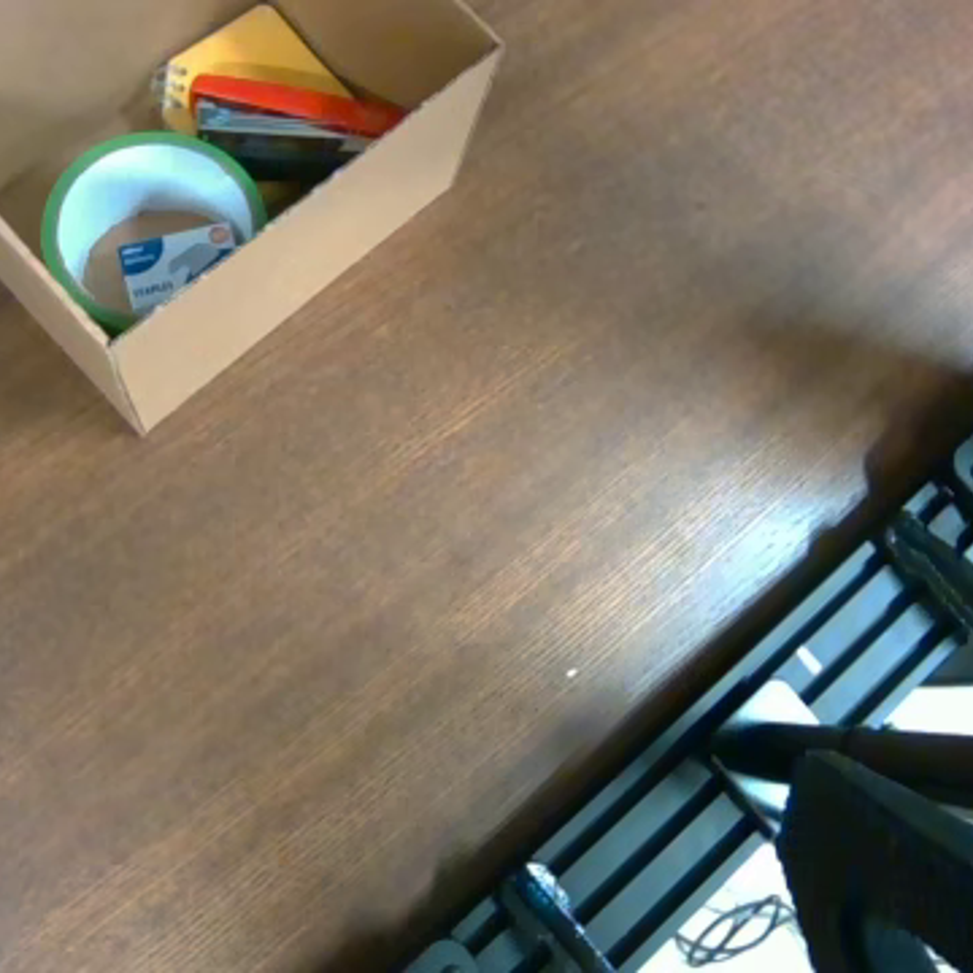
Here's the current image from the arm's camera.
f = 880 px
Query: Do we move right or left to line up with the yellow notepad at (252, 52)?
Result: Left.
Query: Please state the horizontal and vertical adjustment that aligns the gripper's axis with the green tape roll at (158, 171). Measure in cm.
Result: Left 8.9 centimeters, then up 2.9 centimeters.
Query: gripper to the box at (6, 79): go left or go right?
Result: Left.
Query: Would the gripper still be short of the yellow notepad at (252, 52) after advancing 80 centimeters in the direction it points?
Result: No.
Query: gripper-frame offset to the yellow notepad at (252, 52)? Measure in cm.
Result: Left 5.4 centimeters, then up 7.5 centimeters, then forward 38.9 centimeters.
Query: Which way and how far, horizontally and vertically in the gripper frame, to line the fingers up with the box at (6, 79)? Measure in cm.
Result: Left 14.4 centimeters, then up 6.6 centimeters.
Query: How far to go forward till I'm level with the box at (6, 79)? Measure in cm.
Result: 31.4 centimeters.
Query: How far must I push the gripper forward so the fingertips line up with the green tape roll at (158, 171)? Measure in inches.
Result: 12.7 inches.
